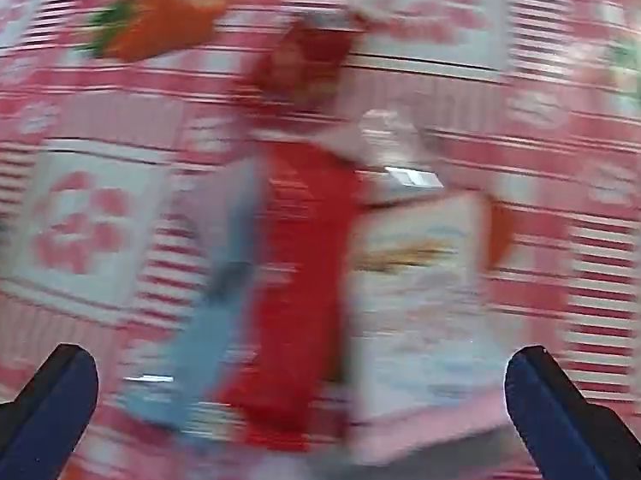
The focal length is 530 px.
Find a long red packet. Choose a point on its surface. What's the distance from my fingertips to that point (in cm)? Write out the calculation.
Where the fingertips would meet: at (303, 347), depth ≈ 12.9 cm
Long red packet: at (305, 221), depth ≈ 14.3 cm
Forward = object depth − fingertip depth = 14.3 − 12.9 = 1.4 cm
Right of the fingertips ≈ 0.1 cm
Down from the fingertips ≈ -3.1 cm
Total distance = √(forward² + right² + down²) = √(1.4² + 0.1² + (-3.1)²) = 3.4 cm
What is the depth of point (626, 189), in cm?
16.7
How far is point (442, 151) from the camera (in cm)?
18.6
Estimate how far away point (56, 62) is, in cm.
23.9
